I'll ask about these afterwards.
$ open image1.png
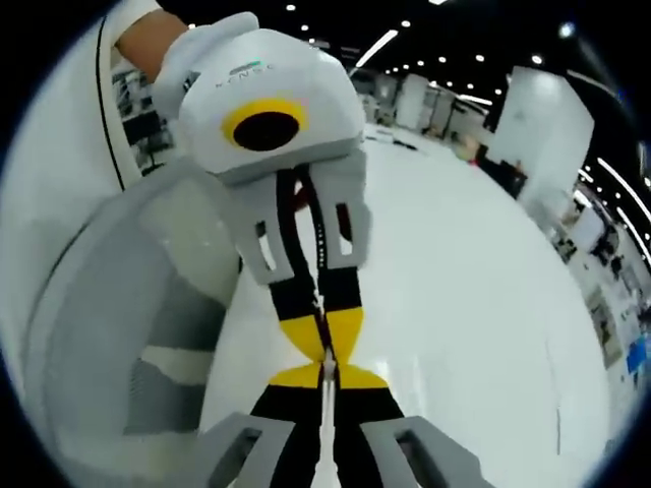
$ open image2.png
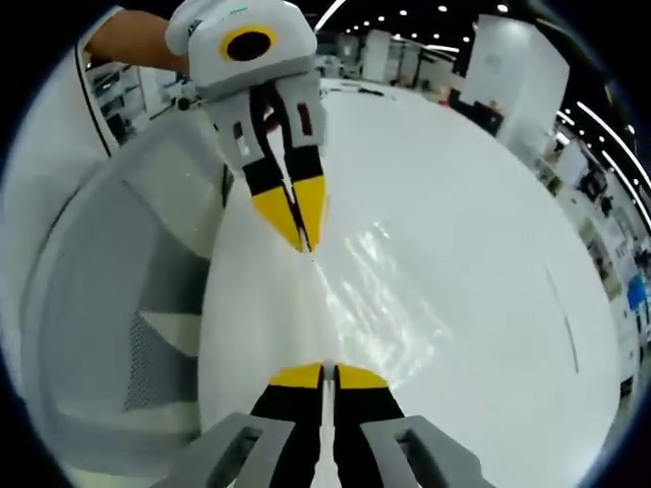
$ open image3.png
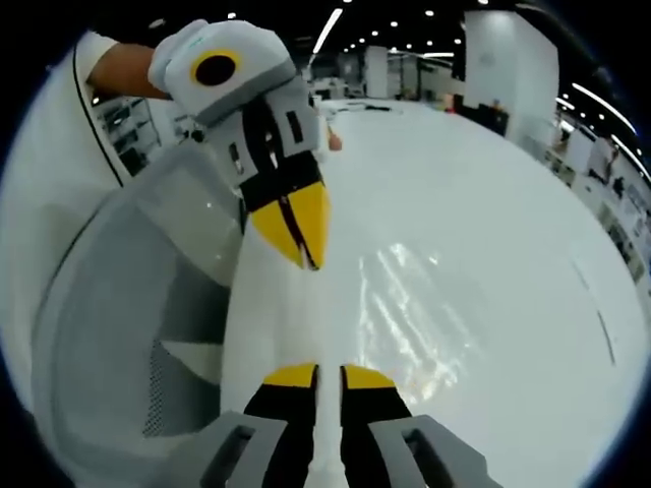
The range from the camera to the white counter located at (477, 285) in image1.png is 13.1 in.
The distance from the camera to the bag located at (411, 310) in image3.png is 7.8 in.
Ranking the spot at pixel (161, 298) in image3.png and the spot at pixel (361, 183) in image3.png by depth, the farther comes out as the spot at pixel (361, 183) in image3.png.
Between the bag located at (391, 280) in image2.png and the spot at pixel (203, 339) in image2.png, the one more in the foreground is the spot at pixel (203, 339) in image2.png.
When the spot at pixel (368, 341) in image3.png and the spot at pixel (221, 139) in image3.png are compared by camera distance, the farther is the spot at pixel (368, 341) in image3.png.
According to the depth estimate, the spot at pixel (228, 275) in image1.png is 12.3 in from the camera.
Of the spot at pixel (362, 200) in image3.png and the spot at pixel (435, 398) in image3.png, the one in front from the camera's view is the spot at pixel (435, 398) in image3.png.
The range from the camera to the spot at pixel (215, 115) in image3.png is 4.3 in.
